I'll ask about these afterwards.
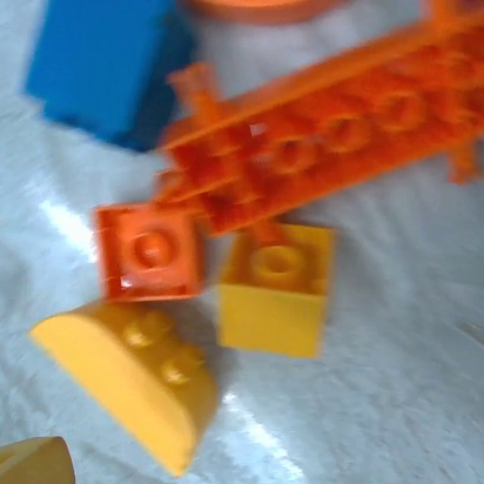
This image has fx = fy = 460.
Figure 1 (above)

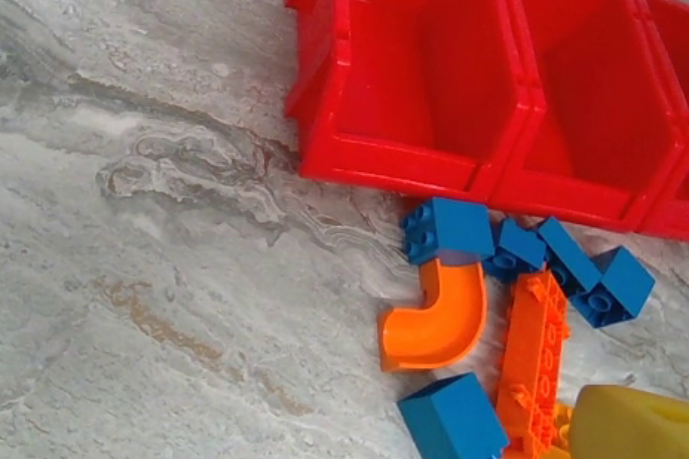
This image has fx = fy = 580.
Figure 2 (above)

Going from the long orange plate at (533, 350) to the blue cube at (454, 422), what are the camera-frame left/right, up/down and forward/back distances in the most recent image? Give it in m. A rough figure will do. 0.05 metres left, 0.03 metres down and 0.03 metres back
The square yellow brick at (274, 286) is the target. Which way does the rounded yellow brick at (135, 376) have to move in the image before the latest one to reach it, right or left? Right
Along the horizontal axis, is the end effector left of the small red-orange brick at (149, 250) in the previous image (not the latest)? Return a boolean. False
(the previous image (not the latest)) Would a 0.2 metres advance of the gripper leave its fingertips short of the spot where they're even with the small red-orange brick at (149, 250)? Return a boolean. False
